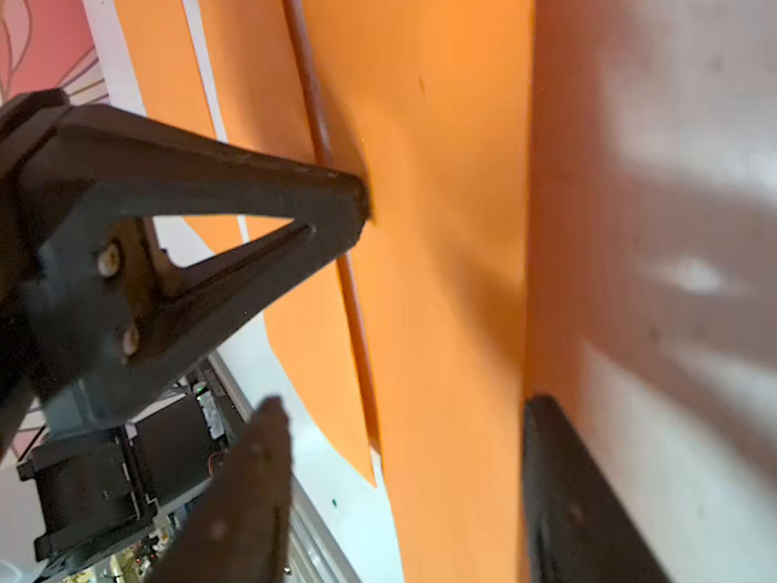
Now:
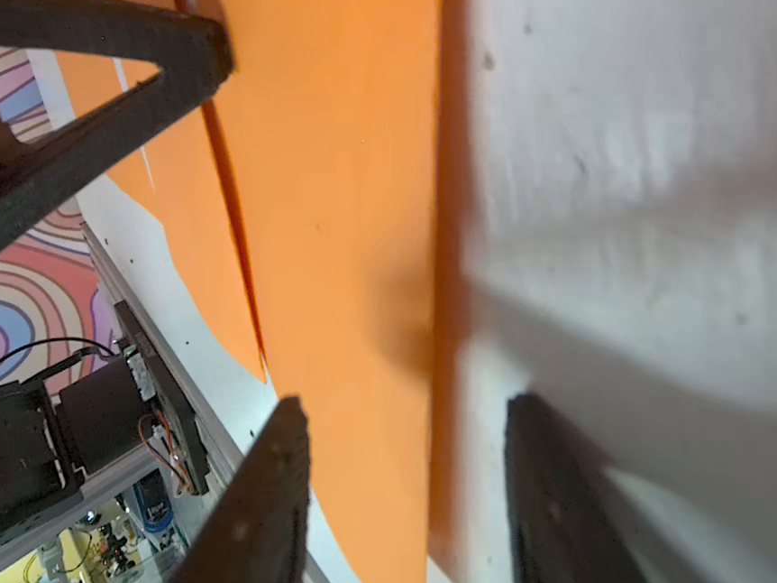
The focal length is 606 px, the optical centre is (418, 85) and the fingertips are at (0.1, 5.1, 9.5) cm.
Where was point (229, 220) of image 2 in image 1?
[351, 341]
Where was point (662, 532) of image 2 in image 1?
out of view
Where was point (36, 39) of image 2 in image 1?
[214, 205]
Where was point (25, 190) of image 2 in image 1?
[198, 333]
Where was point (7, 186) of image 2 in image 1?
[180, 325]
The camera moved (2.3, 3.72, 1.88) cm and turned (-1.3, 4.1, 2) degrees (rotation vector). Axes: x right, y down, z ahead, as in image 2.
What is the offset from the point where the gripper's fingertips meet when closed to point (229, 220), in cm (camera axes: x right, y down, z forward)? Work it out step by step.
Match in image 1: (351, 341)
Lens distortion: small, but non-square pixels can throw off triangulation
Depth: about 19.4 cm
Right of the camera: about -6.0 cm
Down from the camera: about 4.0 cm
From the fingertips = (right, down, depth) - fingertips = (-6.0, 4.0, 19.4) - (0.1, 5.1, 9.5) = (-6.1, -1.1, 9.9) cm
Between the fingers? no
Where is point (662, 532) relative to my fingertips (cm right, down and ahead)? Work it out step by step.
Match in image 1: out of view, so can't triangulate
Depth: about 7.9 cm
Right of the camera: about 3.2 cm
Down from the camera: about 5.5 cm
From the fingertips = (right, down, depth) - fingertips = (3.2, 5.5, 7.9) - (0.1, 5.1, 9.5) = (3.1, 0.4, -1.6) cm
Between the fingers? maybe
